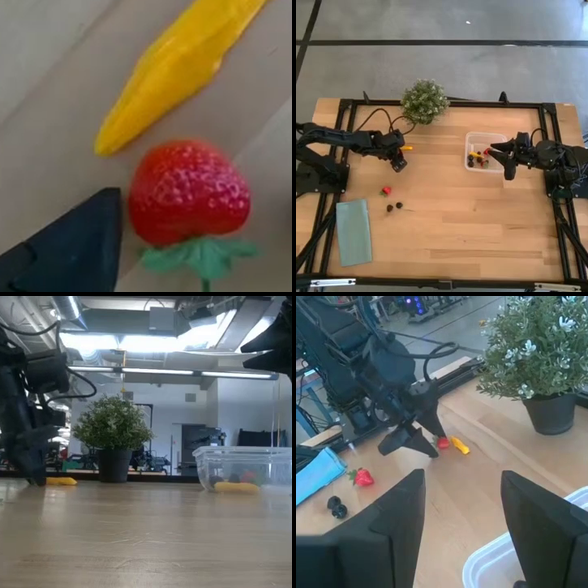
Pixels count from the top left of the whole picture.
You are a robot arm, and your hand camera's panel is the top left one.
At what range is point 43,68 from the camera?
0.330 ft

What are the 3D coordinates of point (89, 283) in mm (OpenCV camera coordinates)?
(-10, 25, 85)

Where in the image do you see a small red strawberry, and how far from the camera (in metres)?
(187, 194), 0.088 metres

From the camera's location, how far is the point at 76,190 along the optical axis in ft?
0.329

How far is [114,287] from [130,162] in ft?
0.089

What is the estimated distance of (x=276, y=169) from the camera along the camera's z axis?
0.100 meters

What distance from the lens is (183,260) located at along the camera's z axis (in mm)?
91

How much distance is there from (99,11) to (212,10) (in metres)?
0.026

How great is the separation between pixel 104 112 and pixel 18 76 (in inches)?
0.82

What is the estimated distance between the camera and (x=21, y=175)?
0.329ft

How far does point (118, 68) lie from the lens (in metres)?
0.101

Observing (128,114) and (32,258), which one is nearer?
(32,258)

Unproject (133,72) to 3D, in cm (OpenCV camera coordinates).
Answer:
(-0.3, -1.6, 9.7)

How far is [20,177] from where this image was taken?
0.329 feet

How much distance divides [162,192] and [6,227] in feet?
0.121

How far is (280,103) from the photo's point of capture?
0.100 meters
